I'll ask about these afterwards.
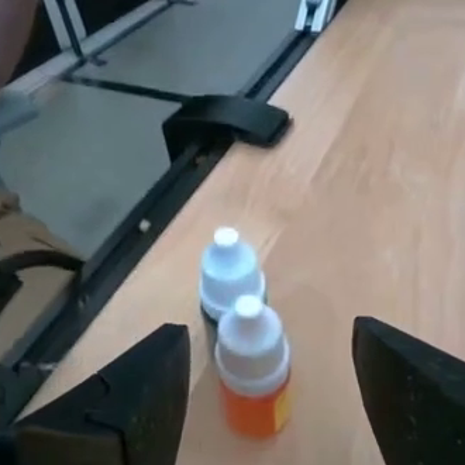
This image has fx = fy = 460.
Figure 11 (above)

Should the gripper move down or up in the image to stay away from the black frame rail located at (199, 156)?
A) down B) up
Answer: A
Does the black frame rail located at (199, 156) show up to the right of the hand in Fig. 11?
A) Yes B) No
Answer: B
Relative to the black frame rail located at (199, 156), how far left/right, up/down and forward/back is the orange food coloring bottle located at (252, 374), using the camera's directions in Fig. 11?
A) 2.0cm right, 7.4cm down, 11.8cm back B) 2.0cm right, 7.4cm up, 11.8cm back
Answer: A
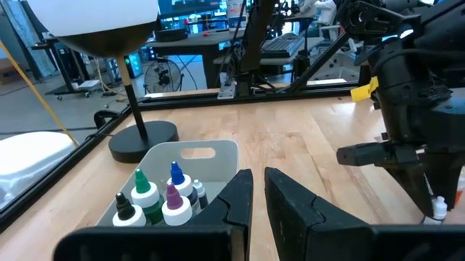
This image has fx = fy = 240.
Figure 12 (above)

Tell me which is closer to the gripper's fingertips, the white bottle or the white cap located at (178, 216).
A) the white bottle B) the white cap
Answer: B
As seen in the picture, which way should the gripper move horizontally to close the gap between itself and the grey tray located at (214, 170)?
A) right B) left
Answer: B
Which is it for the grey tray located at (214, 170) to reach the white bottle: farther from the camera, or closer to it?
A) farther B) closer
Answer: B
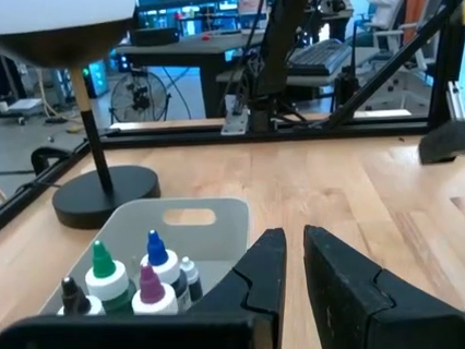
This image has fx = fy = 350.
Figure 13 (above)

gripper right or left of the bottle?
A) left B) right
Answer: B
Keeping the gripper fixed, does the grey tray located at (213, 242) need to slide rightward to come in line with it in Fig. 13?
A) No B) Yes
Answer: B
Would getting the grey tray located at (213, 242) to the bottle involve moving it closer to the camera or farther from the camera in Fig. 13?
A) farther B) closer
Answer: B
